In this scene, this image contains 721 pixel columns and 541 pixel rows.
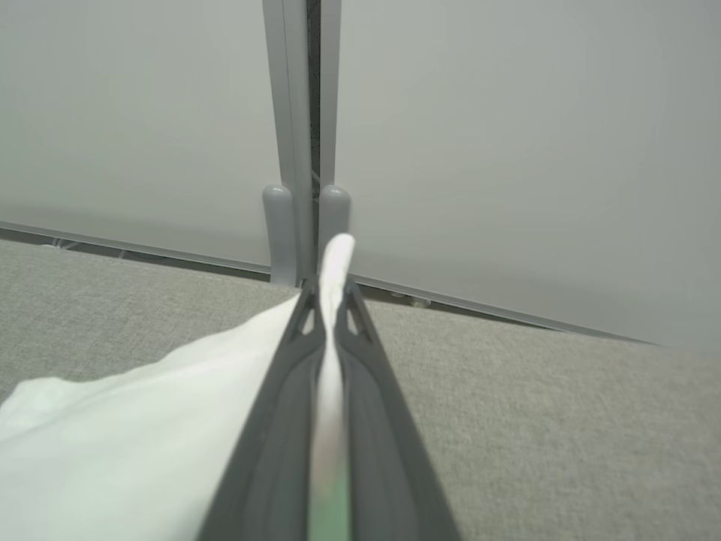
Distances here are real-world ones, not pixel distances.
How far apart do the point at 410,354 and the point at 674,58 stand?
34.4 centimetres

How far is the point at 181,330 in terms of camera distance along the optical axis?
19.2 cm

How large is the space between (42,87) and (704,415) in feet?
2.010

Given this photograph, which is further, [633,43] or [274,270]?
[274,270]

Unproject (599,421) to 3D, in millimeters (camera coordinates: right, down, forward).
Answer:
(114, 72, 180)

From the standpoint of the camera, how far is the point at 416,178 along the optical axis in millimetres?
419

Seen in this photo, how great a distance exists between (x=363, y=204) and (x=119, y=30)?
30.3cm

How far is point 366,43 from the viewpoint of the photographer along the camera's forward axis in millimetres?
326

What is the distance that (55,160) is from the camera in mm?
430

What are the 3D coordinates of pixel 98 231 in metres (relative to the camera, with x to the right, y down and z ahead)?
(-0.393, -0.058, 0.516)

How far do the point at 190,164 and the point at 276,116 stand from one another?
4.97 inches

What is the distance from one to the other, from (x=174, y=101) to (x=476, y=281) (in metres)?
0.434

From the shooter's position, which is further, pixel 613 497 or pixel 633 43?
pixel 633 43

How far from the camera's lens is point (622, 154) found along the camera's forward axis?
0.374 metres

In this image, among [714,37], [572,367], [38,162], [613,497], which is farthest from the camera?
[38,162]

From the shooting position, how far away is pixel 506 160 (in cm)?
39.2

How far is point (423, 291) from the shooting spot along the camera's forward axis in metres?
0.535

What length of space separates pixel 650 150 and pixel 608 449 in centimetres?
32.8

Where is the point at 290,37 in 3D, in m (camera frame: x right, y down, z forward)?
(-0.065, -0.215, 0.330)

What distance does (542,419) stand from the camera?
17.7 centimetres

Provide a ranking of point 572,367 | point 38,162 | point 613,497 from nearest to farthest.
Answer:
point 613,497
point 572,367
point 38,162

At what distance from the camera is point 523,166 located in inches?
15.55
